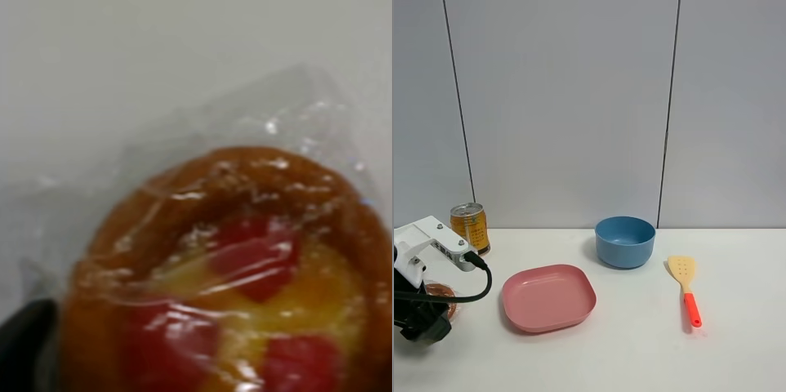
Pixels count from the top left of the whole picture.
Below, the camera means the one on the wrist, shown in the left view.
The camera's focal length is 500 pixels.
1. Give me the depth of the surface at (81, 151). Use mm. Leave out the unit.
124
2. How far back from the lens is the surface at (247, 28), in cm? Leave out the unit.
11.6
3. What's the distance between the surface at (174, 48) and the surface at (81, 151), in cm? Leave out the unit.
3.4
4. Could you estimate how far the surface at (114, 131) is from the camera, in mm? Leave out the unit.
122
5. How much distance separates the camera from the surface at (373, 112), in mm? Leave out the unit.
108
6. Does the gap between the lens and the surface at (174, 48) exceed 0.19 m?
no
